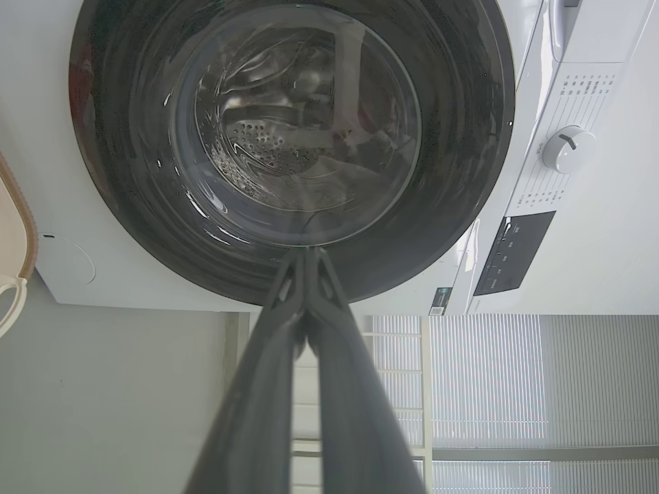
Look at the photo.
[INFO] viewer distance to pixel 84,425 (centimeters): 70.2
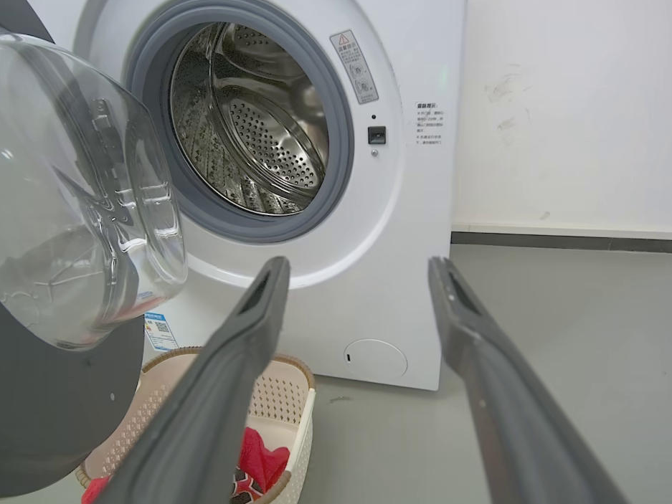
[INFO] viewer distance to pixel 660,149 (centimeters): 82.2
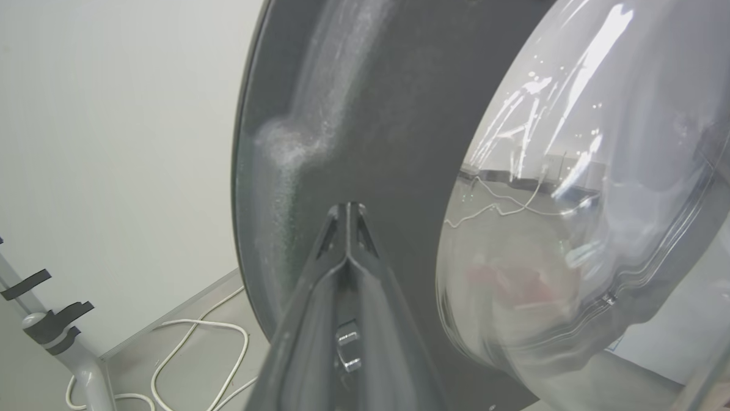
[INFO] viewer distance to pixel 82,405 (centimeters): 57.5
